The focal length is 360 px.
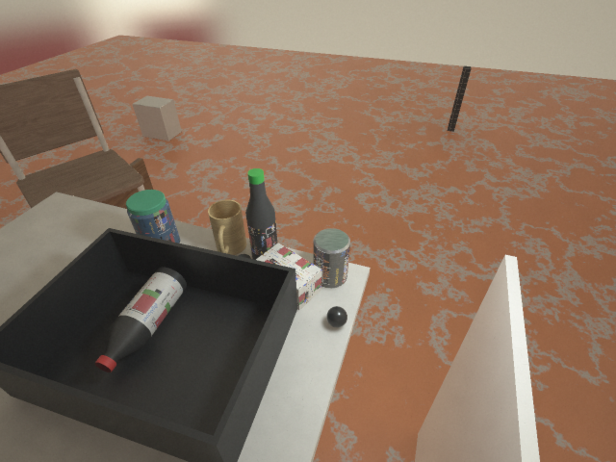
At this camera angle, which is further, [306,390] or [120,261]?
[120,261]

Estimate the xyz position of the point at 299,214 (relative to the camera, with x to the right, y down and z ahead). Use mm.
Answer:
(-49, -102, 2187)

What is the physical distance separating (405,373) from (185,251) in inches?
42.64

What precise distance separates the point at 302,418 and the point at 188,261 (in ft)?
1.172

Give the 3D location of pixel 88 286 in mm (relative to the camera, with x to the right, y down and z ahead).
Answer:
(-425, 107, 702)

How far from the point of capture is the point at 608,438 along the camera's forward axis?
4.064ft

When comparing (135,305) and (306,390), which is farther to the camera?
(135,305)

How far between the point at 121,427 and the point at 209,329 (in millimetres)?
213

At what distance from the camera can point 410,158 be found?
105.50 inches

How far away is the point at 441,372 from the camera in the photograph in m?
1.421

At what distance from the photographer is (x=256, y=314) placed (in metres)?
0.715

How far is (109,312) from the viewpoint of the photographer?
0.722m

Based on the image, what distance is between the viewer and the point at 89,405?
19.09 inches

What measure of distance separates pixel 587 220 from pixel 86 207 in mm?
2505

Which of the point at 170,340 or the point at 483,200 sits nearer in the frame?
the point at 170,340

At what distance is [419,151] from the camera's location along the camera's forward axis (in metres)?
2.755

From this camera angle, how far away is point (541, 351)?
148.6 centimetres
